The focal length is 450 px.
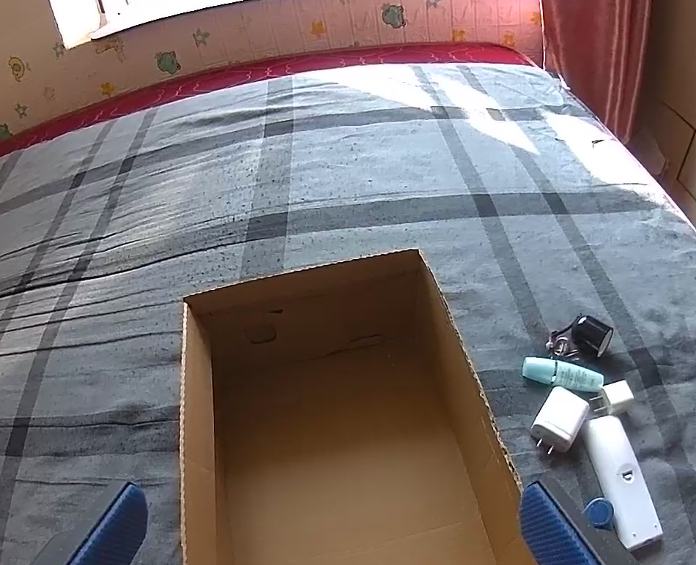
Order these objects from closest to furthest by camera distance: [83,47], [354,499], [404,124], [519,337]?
[354,499] → [519,337] → [404,124] → [83,47]

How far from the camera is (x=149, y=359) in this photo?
0.476 meters

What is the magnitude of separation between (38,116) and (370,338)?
1495 mm

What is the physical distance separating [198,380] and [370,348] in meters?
0.186

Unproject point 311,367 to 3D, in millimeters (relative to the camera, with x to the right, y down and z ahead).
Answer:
(-36, 86, 447)

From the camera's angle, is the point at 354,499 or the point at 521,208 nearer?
the point at 354,499

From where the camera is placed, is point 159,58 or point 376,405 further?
point 159,58

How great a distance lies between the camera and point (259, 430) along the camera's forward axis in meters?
0.401

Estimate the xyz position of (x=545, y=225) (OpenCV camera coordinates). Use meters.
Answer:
(0.273, -0.086, 0.585)

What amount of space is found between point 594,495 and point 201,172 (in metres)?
0.738

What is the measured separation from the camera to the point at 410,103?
33.55 inches

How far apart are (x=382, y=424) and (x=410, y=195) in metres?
0.364

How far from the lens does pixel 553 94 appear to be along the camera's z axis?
2.843 feet

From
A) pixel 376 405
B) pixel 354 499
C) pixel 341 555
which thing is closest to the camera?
pixel 341 555

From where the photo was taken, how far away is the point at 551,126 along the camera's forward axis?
78.3 centimetres

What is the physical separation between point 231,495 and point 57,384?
11.14 inches

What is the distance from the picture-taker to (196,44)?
3.935 feet

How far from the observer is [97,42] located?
1.119 metres

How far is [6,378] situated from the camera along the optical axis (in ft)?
1.535

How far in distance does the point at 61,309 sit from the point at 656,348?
0.772 metres

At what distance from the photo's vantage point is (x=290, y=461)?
37.7 cm

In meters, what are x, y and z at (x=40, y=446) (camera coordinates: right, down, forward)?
(-0.347, 0.172, 0.397)

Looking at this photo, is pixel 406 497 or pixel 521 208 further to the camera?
pixel 521 208
